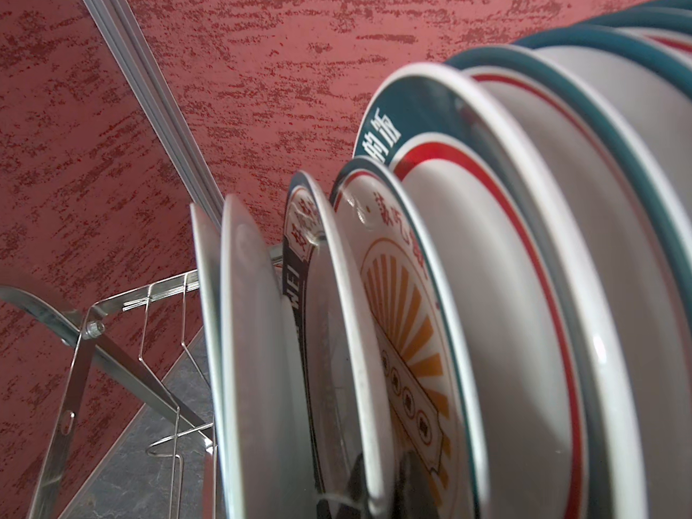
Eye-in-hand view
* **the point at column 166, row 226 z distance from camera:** 62.6 cm
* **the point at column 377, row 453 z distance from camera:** 7.4 cm
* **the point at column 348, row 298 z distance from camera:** 8.7 cm
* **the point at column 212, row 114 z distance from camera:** 55.6 cm
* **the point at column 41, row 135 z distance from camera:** 46.1 cm
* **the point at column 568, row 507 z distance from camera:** 7.4 cm
